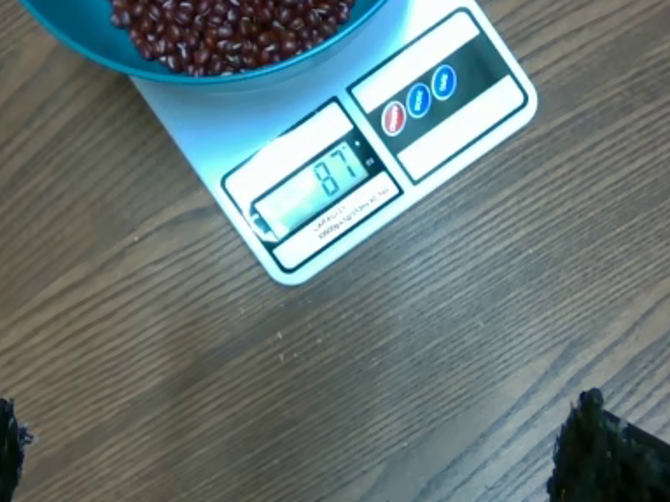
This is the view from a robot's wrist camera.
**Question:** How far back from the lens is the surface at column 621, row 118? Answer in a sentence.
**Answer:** The surface at column 621, row 118 lies at roughly 0.285 metres from the camera.

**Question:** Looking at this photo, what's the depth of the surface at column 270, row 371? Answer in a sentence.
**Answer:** The surface at column 270, row 371 has a depth from the camera of 0.282 metres.

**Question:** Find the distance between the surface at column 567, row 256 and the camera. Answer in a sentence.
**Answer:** The scene depth at the surface at column 567, row 256 is 0.284 metres.

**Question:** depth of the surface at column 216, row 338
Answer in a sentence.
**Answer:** The z-distance from the camera to the surface at column 216, row 338 is 0.282 metres.

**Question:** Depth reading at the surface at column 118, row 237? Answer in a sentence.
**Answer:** The camera sees the surface at column 118, row 237 at a depth of 0.284 metres.

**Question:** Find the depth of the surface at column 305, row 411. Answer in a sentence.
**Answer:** The surface at column 305, row 411 lies at roughly 0.282 metres from the camera.

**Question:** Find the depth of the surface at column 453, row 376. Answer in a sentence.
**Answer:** The range from the camera to the surface at column 453, row 376 is 0.282 metres.

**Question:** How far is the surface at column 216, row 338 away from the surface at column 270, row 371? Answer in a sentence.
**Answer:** The distance separating the surface at column 216, row 338 and the surface at column 270, row 371 is roughly 0.032 metres.

